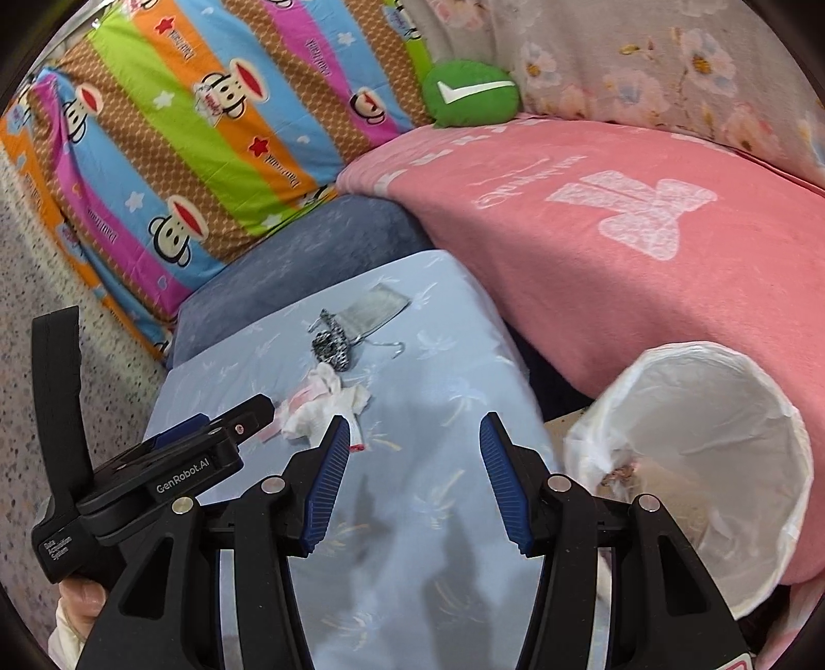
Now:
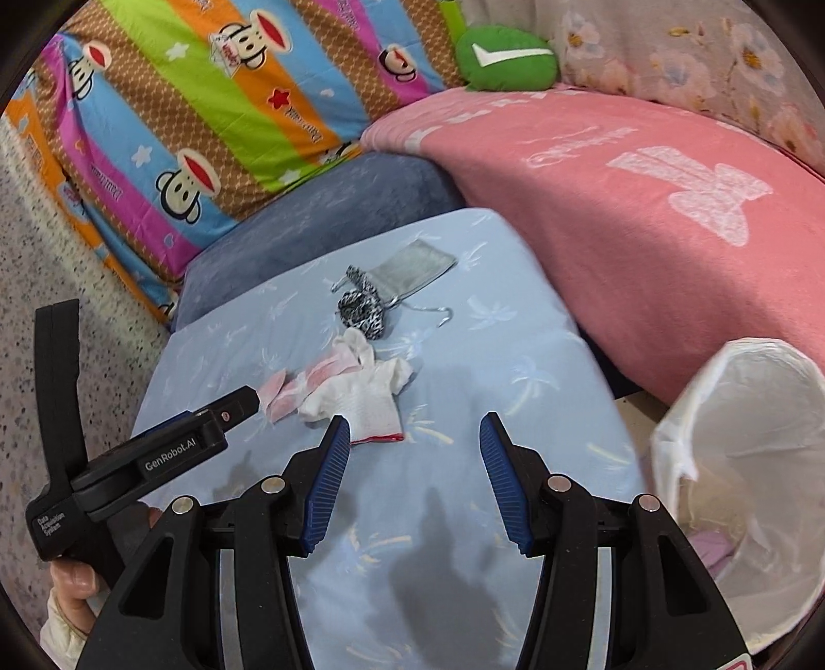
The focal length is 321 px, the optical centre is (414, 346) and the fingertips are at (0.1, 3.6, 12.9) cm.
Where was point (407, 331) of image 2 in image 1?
[368, 363]
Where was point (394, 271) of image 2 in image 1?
[359, 313]
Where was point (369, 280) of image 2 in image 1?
[338, 321]
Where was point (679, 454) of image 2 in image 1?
[587, 450]
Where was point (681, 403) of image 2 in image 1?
[594, 407]
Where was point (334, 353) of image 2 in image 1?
[310, 383]
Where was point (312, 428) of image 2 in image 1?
[293, 444]
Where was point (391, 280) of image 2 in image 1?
[356, 320]
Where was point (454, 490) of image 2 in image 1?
[402, 487]
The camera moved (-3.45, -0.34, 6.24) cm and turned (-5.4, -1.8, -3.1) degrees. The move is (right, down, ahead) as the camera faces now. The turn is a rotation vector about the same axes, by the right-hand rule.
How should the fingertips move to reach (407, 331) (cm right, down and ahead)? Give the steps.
Match in image 1: (368, 363)
Lens distortion: small
Corrected for the turn = (368, 363) rotated by (5.4, 1.8, 3.1) degrees = (378, 330)
Shift in x = 378 - 407 = -29 px
Pixels from centre = 378 - 414 = -36 px
Depth = (focal length · move right - pixels from centre · move ahead) / shift = (321 · (-3.45) - (-36) · 6.24) / (-29) = (-1107.45 - (-224.64)) / (-29) = -882.81 / (-29) = 30.4 cm
Right of the camera = (x - centre x) · depth / focal length = (407 - 414) · 30.4 / 321 = -0.7 cm
Down from the camera = (y - centre y) · depth / focal length = (331 - 346) · 30.4 / 321 = -1.4 cm
Offset = (right, down, depth) - fingertips = (-0.7, -1.4, 30.4) - (0.1, 3.6, 12.9) = (-0.8, -5.0, 17.5) cm
Would the fingertips close on that exact spot? no
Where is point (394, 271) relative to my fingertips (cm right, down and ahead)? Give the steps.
Match in image 1: (359, 313)
Lens distortion: small
Corrected for the turn = (359, 313) rotated by (5.4, 1.8, 3.1) degrees = (371, 280)
Shift in x = 371 - 394 = -23 px
Pixels from centre = 371 - 414 = -43 px
Depth = (focal length · move right - pixels from centre · move ahead) / shift = (321 · (-3.45) - (-43) · 6.24) / (-23) = (-1107.45 - (-268.32)) / (-23) = -839.13 / (-23) = 36.5 cm
Right of the camera = (x - centre x) · depth / focal length = (394 - 414) · 36.5 / 321 = -2.3 cm
Down from the camera = (y - centre y) · depth / focal length = (271 - 346) · 36.5 / 321 = -8.5 cm
Offset = (right, down, depth) - fingertips = (-2.3, -8.5, 36.5) - (0.1, 3.6, 12.9) = (-2.4, -12.1, 23.6) cm
Would the fingertips close on that exact spot? no
